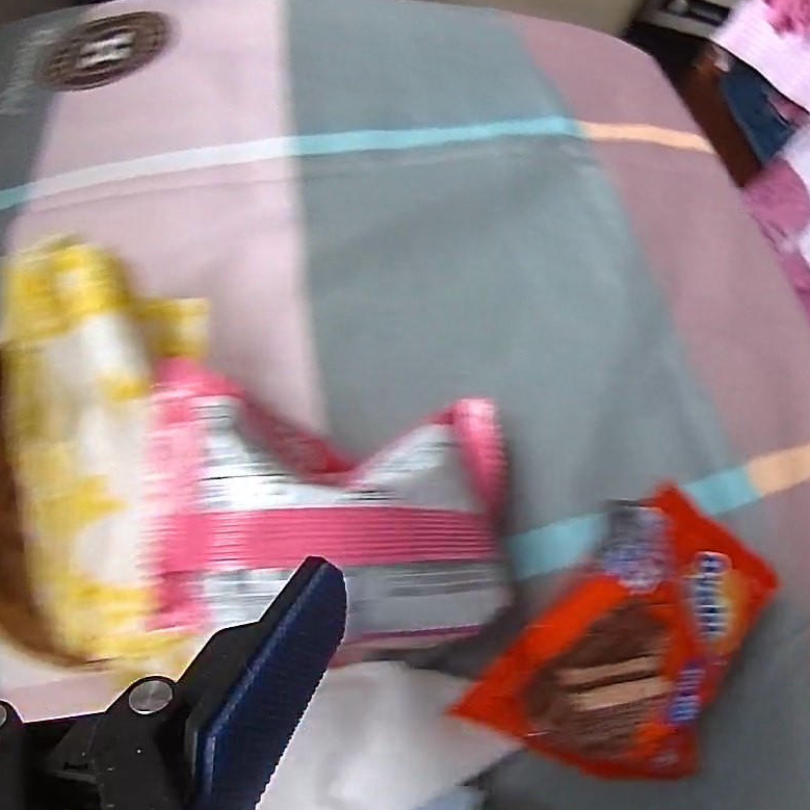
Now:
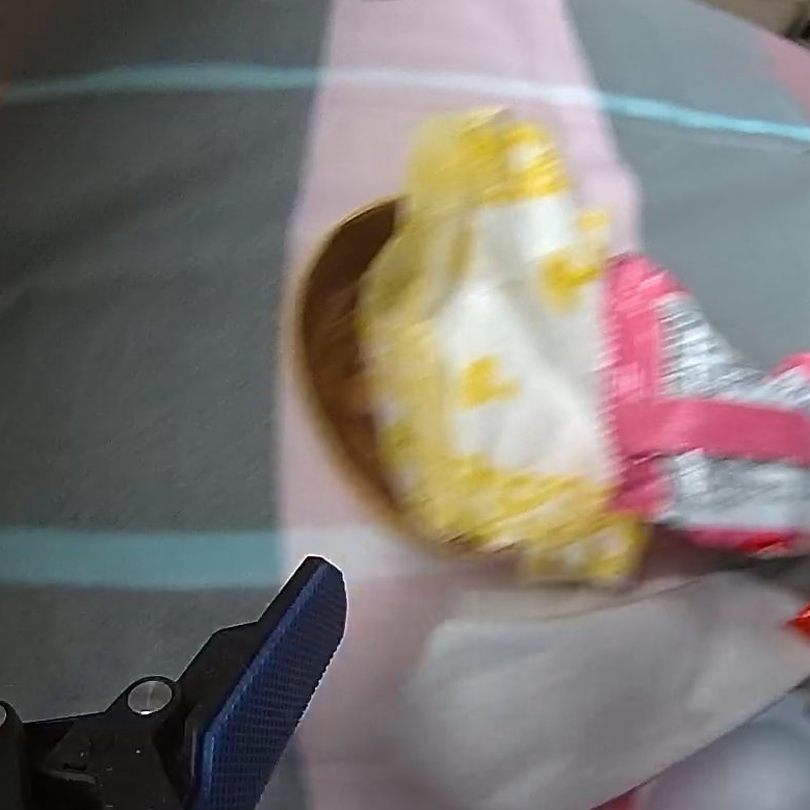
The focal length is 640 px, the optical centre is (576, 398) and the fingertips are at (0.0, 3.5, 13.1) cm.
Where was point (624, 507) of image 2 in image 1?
[175, 625]
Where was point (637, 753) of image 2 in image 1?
out of view
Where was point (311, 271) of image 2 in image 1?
out of view
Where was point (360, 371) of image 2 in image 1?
[14, 500]
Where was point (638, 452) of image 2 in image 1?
[176, 571]
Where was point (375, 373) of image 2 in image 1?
[23, 500]
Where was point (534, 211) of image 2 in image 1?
[86, 334]
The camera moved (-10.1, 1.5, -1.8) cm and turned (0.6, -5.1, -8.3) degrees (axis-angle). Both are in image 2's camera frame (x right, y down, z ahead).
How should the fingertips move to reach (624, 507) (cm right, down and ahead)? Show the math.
Same point in image 1: (175, 625)
Lens distortion: too large to triangulate
Depth ≈ 14.6 cm
Right of the camera = (x - centre x) · depth / focal length = (624 - 576) · 14.6 / 640 = 1.1 cm
Down from the camera = (y - centre y) · depth / focal length = (507 - 398) · 14.6 / 640 = 2.5 cm
From the fingertips = (right, down, depth) - fingertips = (1.1, 2.5, 14.6) - (0.0, 3.5, 13.1) = (1.1, -1.0, 1.5) cm
Would the fingertips close on that exact spot? no
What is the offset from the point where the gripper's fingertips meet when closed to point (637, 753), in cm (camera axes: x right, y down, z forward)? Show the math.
Same point in image 1: out of view, so can't triangulate
Depth ≈ 15.2 cm
Right of the camera ≈ 1.6 cm
Down from the camera ≈ 9.5 cm
From the fingertips = (right, down, depth) - fingertips = (1.6, 9.5, 15.2) - (0.0, 3.5, 13.1) = (1.6, 6.0, 2.1) cm
Would the fingertips close on that exact spot? no
